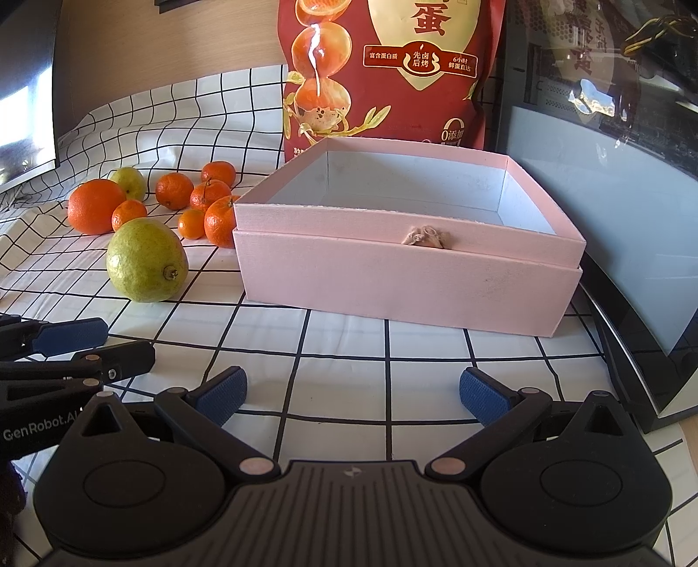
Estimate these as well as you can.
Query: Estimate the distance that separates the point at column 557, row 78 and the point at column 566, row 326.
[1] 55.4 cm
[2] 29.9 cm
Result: [2] 29.9 cm
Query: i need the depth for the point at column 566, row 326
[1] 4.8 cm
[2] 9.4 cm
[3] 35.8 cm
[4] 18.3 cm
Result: [4] 18.3 cm
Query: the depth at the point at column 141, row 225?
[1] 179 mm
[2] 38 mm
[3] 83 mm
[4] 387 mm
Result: [1] 179 mm
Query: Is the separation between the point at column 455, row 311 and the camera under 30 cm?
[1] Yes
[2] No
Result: [1] Yes
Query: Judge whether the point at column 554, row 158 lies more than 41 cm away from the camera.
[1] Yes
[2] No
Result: [2] No
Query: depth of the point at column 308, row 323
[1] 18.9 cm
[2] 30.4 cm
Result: [1] 18.9 cm
